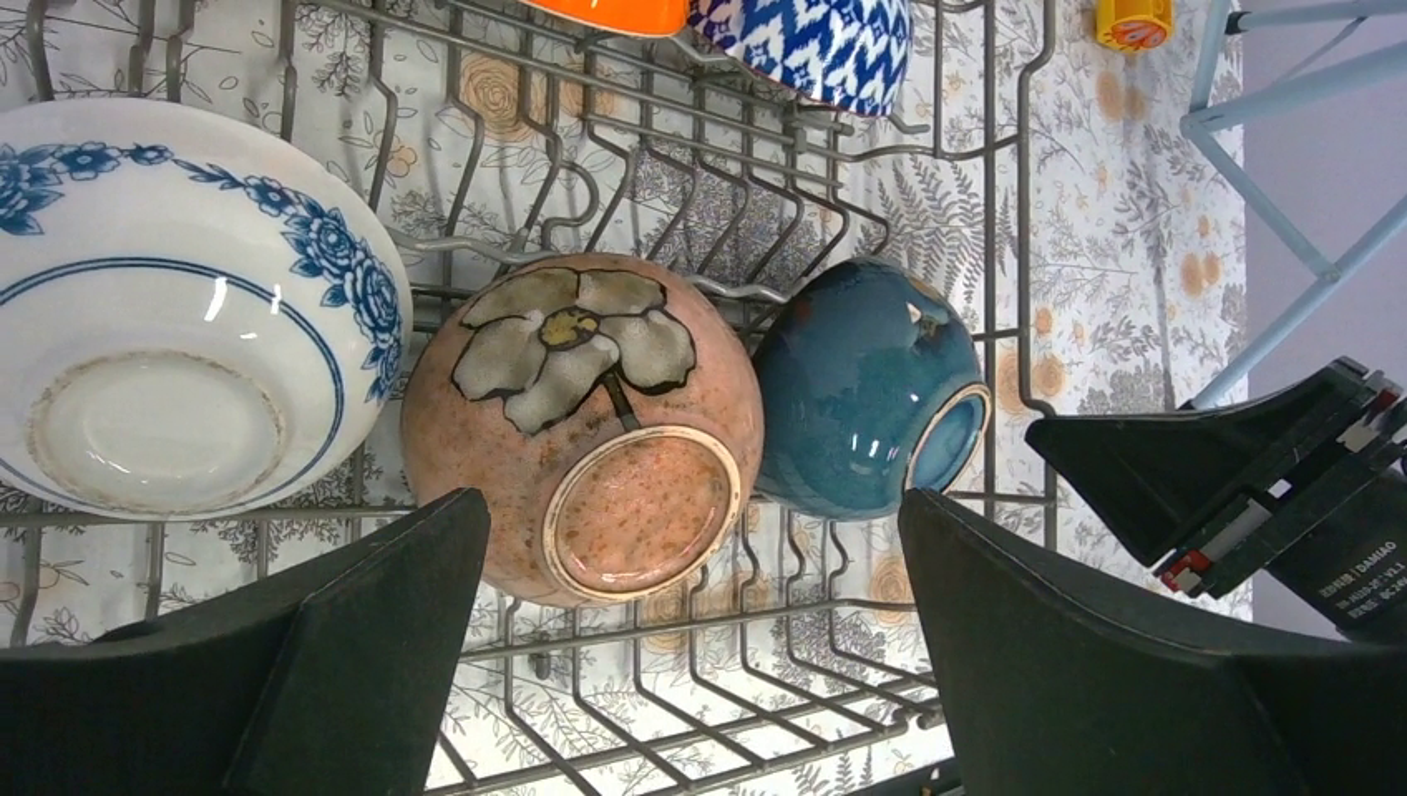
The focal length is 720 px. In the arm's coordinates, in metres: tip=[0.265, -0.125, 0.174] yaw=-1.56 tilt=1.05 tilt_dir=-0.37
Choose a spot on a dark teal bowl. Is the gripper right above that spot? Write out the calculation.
Dark teal bowl: at (876, 398)
Where the gripper would land: (577, 483)
Error right in the picture ~ 0.123 m
Error up in the picture ~ 0.030 m
Picture right, in the arm's axes = (cos(yaw), sin(yaw)) = (cos(-1.56), sin(-1.56)) = (0.011, -1.000)
Picture up, in the arm's axes = (-sin(yaw), cos(yaw)) = (1.000, 0.011)
Move = error right * picture right + error up * picture up = 0.123 * (0.011, -1.000) + 0.030 * (1.000, 0.011) = (0.031, -0.123) m
Target = tip + move = (0.265, -0.125) + (0.031, -0.123) = (0.296, -0.248) m
Length of the move = sqrt(0.031**2 + (-0.123)**2) = 0.127 m
Lined up (within 0.02 m)? 0.127 >= 0.02, so no
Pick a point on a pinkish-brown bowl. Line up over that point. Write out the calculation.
Pinkish-brown bowl: at (583, 398)
Where the gripper would land: (577, 483)
Error right in the picture ~ 0.001 m
Error up in the picture ~ 0.025 m
Picture right, in the arm's axes = (cos(yaw), sin(yaw)) = (cos(-1.56), sin(-1.56)) = (0.011, -1.000)
Picture up, in the arm's axes = (-sin(yaw), cos(yaw)) = (1.000, 0.011)
Move = error right * picture right + error up * picture up = 0.001 * (0.011, -1.000) + 0.025 * (1.000, 0.011) = (0.025, -0.001) m
Target = tip + move = (0.265, -0.125) + (0.025, -0.001) = (0.290, -0.126) m
Length of the move = sqrt(0.025**2 + (-0.001)**2) = 0.025 m
Lined up already (within 0.02 m)? 0.025 >= 0.02, so no
